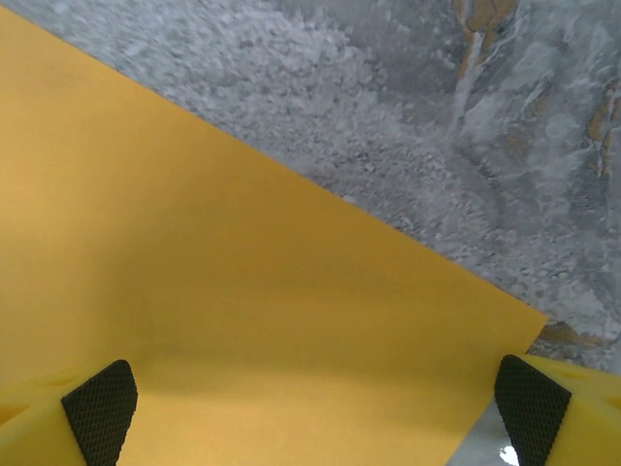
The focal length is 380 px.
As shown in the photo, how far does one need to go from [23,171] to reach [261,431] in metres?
0.098

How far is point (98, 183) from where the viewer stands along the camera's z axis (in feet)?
0.335

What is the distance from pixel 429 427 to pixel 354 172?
69 millimetres

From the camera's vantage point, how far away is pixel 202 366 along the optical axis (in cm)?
10.4

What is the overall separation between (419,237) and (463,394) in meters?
0.042

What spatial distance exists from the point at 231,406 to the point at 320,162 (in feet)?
0.231

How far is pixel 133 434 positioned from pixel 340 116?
10.6cm

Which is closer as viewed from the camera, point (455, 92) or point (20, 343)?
point (455, 92)

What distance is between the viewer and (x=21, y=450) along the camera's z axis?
2.38 inches

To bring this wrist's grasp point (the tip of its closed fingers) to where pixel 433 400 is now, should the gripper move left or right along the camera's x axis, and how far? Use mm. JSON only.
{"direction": "right", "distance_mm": 30}

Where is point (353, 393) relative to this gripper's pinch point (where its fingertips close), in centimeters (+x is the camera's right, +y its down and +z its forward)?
(1.0, 0.7, 0.6)

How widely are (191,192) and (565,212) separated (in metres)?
0.092

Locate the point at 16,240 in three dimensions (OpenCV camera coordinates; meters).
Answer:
(-0.084, 0.002, 0.107)

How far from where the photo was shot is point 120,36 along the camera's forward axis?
9.7 centimetres

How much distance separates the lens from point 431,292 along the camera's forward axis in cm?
9.4

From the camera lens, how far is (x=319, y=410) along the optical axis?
0.331ft

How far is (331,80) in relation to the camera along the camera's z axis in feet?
0.302

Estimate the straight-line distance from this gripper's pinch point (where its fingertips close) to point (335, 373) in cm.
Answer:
0.8

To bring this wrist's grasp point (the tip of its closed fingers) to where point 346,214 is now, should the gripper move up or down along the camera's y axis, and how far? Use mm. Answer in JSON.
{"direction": "up", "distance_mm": 40}

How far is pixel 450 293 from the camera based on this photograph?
0.094 meters

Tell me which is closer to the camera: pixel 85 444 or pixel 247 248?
pixel 85 444

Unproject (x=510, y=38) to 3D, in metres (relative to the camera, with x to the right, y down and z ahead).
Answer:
(0.046, -0.045, 0.086)

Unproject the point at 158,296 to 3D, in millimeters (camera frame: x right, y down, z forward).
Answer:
(-42, 17, 103)

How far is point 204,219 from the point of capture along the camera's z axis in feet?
0.327

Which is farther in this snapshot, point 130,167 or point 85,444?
point 130,167
